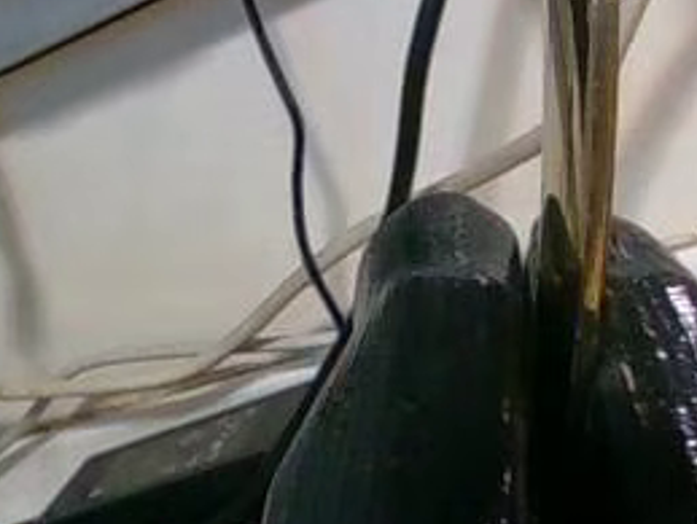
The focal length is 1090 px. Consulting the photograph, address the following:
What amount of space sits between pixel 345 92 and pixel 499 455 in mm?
358

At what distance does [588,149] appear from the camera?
0.07 metres

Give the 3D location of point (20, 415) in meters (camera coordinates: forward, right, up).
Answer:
(0.542, -0.157, -0.072)

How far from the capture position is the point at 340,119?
41.8 centimetres

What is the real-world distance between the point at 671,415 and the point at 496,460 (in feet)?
0.04

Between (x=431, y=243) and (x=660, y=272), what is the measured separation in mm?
17

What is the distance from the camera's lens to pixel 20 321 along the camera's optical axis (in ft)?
1.72

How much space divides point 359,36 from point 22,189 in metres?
0.18

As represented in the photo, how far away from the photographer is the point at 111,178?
0.47 m

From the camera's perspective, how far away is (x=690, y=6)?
356mm

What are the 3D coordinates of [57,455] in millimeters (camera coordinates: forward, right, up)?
(536, -137, -91)

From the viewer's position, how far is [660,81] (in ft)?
1.22

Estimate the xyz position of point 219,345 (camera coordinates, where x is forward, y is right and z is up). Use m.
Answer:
(0.450, -0.051, -0.033)

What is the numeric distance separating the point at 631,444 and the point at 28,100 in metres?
0.45

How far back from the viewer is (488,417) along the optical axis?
2.57 inches

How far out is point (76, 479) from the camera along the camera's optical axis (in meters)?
0.49

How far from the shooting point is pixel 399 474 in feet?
0.20
